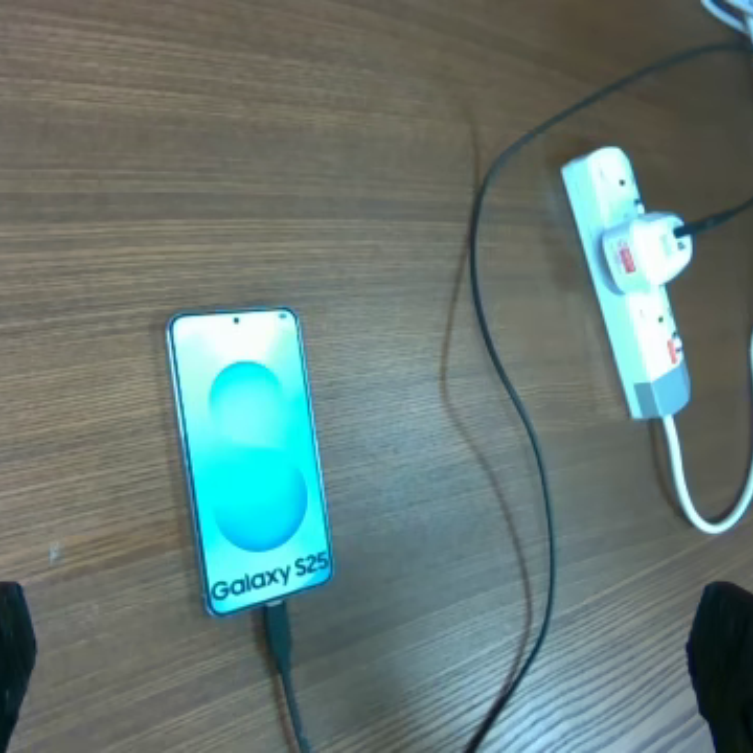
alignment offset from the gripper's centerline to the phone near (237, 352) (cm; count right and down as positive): -6.4, 6.4
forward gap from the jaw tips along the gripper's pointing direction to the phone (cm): 23.6
